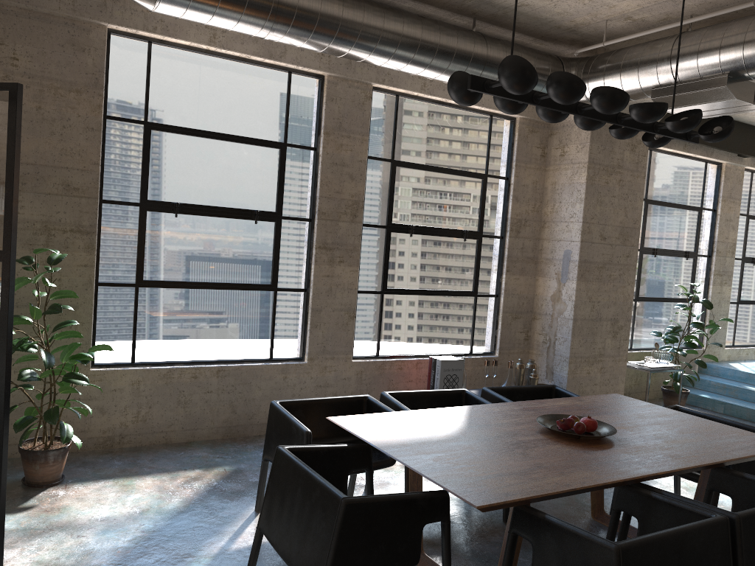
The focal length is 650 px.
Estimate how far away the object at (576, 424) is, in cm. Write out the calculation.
Edge pixels: (556, 425), (597, 425)
Real size: about 23.2 cm
Size in the image = 597 - 556 = 41 px
Depth = focal length * real size / size in the image = 650 * 23.2 / 41 = 367.8 cm
